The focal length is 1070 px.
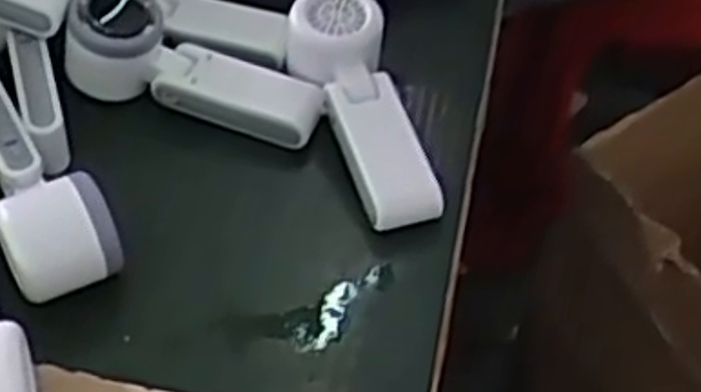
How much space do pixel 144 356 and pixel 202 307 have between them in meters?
0.04

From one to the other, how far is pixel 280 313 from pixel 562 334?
0.40 meters

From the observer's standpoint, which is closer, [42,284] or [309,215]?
[42,284]

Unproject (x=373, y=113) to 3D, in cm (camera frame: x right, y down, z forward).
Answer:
(1.3, -4.9, 64.6)

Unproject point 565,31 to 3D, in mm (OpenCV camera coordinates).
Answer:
(238, -182, 1222)

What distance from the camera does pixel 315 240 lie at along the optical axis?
614 mm

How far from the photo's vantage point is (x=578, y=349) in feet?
3.00

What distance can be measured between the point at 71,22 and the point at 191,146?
105 mm

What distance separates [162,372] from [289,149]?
7.04 inches

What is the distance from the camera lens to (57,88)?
647 mm

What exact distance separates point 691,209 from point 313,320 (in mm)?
643

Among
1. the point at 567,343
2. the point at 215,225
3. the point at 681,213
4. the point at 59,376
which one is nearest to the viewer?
the point at 59,376

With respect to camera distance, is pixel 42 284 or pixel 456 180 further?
pixel 456 180

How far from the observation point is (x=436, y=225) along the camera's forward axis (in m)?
0.62

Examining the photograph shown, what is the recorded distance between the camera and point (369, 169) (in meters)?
0.62

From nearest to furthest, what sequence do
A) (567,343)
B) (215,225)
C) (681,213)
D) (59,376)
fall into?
(59,376) → (215,225) → (567,343) → (681,213)

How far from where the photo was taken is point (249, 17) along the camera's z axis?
27.97 inches

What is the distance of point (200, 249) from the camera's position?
1.992 feet

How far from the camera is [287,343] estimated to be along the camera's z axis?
0.56m

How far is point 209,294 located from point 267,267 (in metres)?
0.04

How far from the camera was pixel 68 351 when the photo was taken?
546 millimetres

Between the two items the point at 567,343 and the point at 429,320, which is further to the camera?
the point at 567,343

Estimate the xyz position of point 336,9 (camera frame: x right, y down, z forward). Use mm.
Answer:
(-9, -115, 667)
